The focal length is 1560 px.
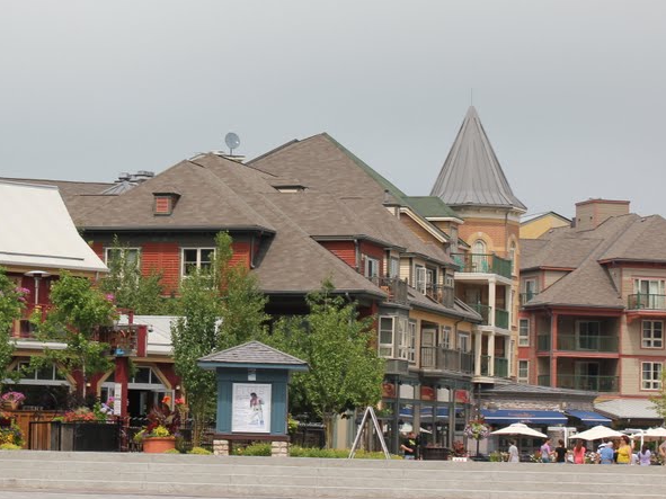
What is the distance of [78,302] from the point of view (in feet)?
132

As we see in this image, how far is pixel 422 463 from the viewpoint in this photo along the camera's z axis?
100 feet

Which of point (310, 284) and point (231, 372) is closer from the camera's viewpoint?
point (231, 372)

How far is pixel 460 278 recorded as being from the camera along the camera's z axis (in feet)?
255

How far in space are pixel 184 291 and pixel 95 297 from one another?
13754 millimetres

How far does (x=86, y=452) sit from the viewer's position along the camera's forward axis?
110 feet

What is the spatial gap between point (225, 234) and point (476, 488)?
91.6 ft

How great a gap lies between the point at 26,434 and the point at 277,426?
7.12 metres

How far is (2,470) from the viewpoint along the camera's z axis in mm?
29383

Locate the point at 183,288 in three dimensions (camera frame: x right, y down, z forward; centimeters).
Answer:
(-535, 141, 5569)

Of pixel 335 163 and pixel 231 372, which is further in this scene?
pixel 335 163

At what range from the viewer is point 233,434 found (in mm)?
35108

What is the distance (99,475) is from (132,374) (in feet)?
60.8

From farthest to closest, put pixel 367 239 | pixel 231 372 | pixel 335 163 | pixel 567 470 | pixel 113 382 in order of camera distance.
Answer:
pixel 335 163, pixel 367 239, pixel 113 382, pixel 231 372, pixel 567 470

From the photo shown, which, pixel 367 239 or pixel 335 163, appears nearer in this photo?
pixel 367 239

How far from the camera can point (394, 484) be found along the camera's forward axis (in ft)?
94.9

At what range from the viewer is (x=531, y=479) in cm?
2934

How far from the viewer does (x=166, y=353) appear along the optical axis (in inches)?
1969

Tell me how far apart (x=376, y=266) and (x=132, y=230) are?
9884mm

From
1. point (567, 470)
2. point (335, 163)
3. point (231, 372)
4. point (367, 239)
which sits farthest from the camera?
point (335, 163)

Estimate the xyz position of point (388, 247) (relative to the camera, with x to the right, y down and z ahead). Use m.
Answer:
(2.22, -0.09, 62.79)

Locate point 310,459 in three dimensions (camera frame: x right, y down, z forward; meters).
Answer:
(-0.45, 4.20, 31.36)

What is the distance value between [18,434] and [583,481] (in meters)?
13.9
